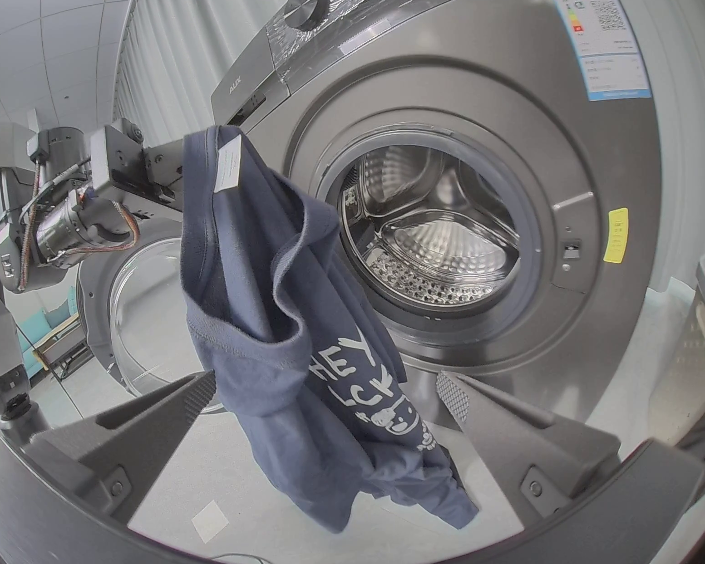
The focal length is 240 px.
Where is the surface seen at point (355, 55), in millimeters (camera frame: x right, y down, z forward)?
(11, -232, 179)

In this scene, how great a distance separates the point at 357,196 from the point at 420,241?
210 millimetres

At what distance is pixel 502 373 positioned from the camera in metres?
0.32

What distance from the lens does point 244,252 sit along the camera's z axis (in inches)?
5.27

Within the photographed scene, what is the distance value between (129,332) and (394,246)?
0.65 meters

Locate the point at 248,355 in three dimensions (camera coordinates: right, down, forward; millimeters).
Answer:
(-65, 49, 140)

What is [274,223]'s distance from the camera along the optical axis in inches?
5.90

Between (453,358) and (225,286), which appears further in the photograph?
(453,358)

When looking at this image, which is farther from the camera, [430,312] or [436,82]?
[430,312]

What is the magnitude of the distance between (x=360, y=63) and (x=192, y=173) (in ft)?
0.67

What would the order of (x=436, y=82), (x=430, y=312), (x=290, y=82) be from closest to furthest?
(x=436, y=82) < (x=290, y=82) < (x=430, y=312)

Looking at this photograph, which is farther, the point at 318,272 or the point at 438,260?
the point at 438,260

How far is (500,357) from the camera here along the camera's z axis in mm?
312

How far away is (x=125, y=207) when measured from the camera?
4.26 inches

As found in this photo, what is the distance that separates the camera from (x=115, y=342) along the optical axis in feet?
0.89

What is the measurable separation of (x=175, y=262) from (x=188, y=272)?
0.25 m

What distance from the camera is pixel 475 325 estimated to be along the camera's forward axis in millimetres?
319

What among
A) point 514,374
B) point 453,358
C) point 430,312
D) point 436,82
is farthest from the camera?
point 430,312

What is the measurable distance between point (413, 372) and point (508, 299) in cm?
24.3

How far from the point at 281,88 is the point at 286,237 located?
0.25m

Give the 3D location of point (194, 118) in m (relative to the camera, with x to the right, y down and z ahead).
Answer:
(-0.965, -1.004, 1.045)

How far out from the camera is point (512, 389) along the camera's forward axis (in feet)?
1.07

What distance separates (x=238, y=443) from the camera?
23.65 inches
